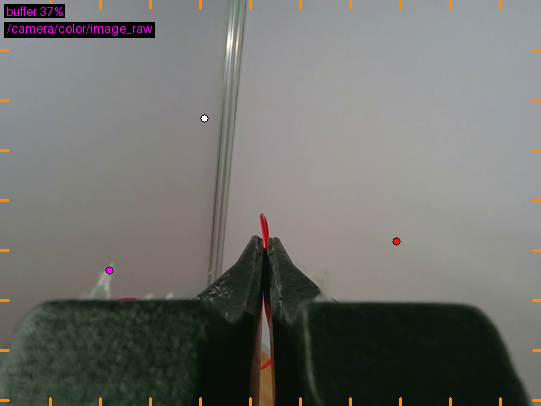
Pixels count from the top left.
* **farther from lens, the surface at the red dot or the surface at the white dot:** the surface at the white dot
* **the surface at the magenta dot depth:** 84.2 cm
